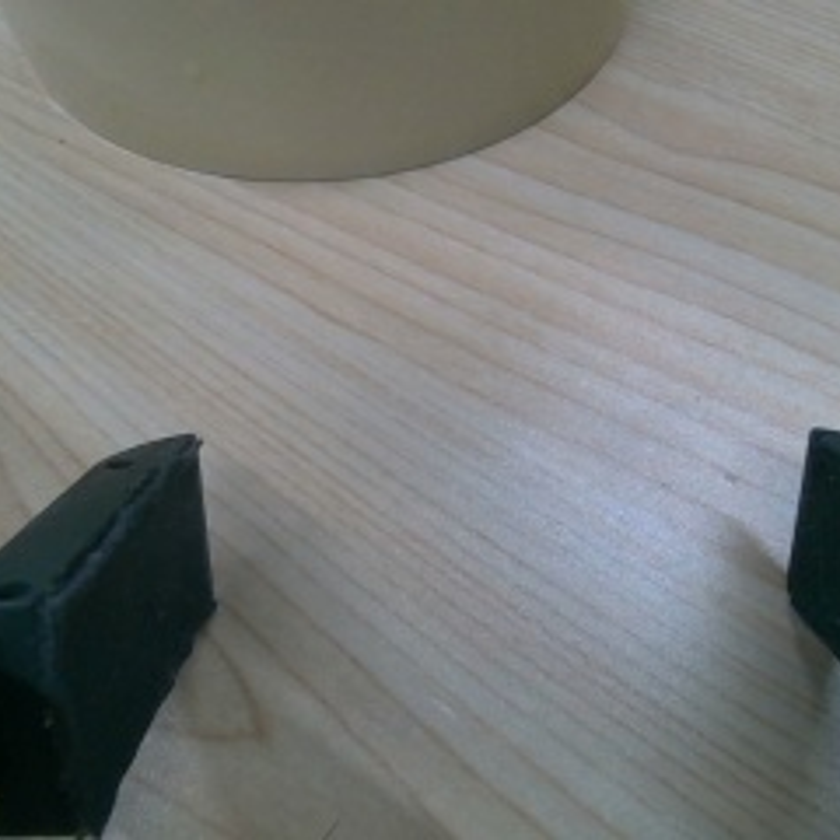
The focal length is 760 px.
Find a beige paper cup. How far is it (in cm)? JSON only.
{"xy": [250, 89], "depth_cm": 12.0}
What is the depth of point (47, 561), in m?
0.059
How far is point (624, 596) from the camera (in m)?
0.101
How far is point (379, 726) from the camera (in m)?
0.093
